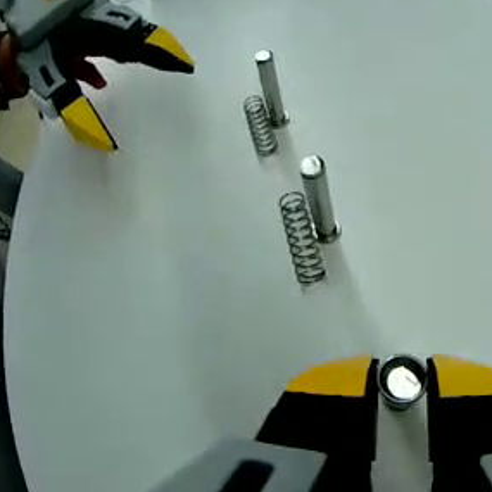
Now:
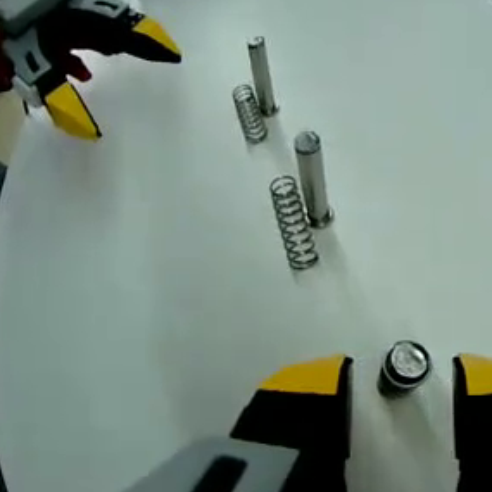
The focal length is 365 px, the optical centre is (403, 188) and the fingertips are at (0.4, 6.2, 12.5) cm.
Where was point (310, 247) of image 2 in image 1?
[317, 262]
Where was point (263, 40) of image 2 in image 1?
[271, 55]
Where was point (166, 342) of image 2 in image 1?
[185, 351]
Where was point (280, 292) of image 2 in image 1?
[289, 305]
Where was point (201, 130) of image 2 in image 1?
[213, 140]
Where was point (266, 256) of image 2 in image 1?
[276, 269]
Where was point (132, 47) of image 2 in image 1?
[145, 57]
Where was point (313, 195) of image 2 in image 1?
[320, 213]
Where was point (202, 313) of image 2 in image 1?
[217, 323]
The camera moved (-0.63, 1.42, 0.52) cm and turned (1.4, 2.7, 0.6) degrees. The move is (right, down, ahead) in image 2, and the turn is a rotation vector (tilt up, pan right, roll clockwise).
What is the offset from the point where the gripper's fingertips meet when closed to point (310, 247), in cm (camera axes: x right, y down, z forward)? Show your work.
Same point in image 1: (317, 262)
Lens distortion: small
With the camera's turn undone = (317, 262) rotated by (-1.4, -2.7, -0.6) degrees = (299, 273)
Shift in y = 273 - 247 = 26 px
Pixels from centre = 273 - 188 = 85 px
Depth = (focal length × move down - pixels from centre × move ahead) / shift = (365 × 1.42 - 85 × 0.52) / 26 = (518.3 - 44.2) / 26 = 474.1 / 26 = 18.2 cm
Right of the camera ≈ -4.8 cm
Down from the camera ≈ 3.0 cm
From the fingertips = (right, down, depth) - fingertips = (-4.8, 3.0, 18.2) - (0.4, 6.2, 12.5) = (-5.2, -3.2, 5.7) cm
Would closing now pinch that exact spot? no
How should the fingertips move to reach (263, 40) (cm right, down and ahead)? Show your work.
Same point in image 1: (271, 55)
Lens distortion: too large to triangulate
Depth ≈ 19.9 cm
Right of the camera ≈ -8.6 cm
Down from the camera ≈ -9.1 cm
From the fingertips = (right, down, depth) - fingertips = (-8.6, -9.1, 19.9) - (0.4, 6.2, 12.5) = (-9.0, -15.3, 7.4) cm
Would closing now pinch that exact spot? no
